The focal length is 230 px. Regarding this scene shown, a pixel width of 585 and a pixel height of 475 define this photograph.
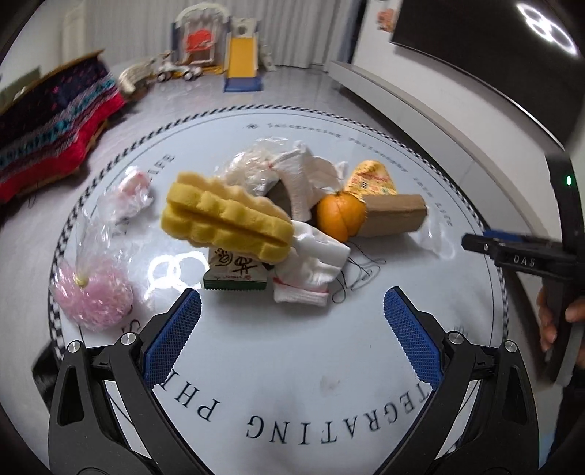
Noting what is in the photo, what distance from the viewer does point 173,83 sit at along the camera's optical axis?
191.0 cm

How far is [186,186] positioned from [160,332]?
0.106 metres

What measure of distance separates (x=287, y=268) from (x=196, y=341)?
11.0 cm

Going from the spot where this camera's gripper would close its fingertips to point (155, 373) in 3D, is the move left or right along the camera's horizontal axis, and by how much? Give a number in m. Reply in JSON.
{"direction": "left", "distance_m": 0.049}

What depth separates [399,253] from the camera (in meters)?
0.282

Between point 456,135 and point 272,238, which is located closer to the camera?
point 272,238

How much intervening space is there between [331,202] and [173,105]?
74.37 inches

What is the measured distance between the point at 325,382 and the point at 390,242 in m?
0.201

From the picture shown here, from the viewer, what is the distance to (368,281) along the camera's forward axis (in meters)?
0.248

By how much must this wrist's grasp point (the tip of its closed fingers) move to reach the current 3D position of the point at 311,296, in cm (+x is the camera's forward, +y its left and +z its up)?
(6.8, -1.6, -2.2)

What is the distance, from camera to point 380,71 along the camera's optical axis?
163.2cm

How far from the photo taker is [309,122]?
0.488 metres

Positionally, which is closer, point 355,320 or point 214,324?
point 214,324

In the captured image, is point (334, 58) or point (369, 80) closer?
point (369, 80)

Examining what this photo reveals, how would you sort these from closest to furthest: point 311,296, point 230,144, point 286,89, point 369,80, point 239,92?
point 311,296 < point 230,144 < point 369,80 < point 239,92 < point 286,89

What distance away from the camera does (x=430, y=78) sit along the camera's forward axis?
45.21 inches

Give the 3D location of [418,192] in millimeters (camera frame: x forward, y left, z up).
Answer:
(382, -237, 77)

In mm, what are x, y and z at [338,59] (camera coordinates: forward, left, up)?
(2678, -676, 2668)

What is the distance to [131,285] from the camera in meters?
0.193

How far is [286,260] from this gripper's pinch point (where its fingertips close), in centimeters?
6.6

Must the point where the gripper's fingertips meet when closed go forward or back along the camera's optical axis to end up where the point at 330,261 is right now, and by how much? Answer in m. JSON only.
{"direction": "forward", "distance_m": 0.077}

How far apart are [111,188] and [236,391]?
1.119ft

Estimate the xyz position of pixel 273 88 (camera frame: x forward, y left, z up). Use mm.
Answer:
(1911, 209, 1431)

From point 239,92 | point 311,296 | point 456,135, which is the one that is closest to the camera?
point 311,296

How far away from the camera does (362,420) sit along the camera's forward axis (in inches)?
5.87

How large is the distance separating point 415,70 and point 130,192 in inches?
78.27

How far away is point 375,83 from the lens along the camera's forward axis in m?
1.410
